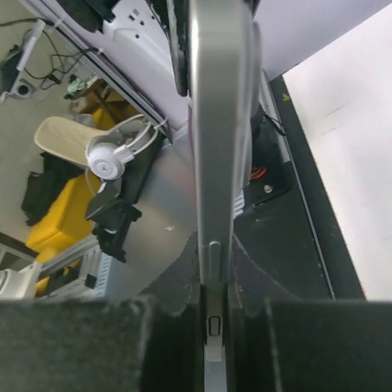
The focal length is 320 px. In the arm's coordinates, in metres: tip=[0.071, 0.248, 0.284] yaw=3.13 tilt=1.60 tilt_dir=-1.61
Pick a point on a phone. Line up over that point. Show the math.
Phone: at (217, 123)
Going straight down, the gripper lands at: (378, 365)
Offset right in the image ≈ 0.053 m (as if seen from straight overhead; perspective puts the point's pixel left of the landing spot)
Offset up in the image ≈ -0.037 m (as if seen from straight overhead; perspective puts the point's pixel above the landing spot)
Image right, in the arm's axes = (cos(yaw), sin(yaw)) = (cos(3.13), sin(3.13)) = (-1.000, 0.012)
Image up, in the arm's axes = (-sin(yaw), cos(yaw)) = (-0.012, -1.000)
Move = offset right × image right + offset up × image up = 0.053 × (-1.000, 0.012) + (-0.037) × (-0.012, -1.000) = (-0.053, 0.038) m
Target = tip + move = (0.071, 0.248) + (-0.053, 0.038) = (0.018, 0.286) m
Length of the move = √((-0.053)² + 0.038²) = 0.065 m
Lined up before the move (within 0.02 m)? 0.065 ≥ 0.02, so no
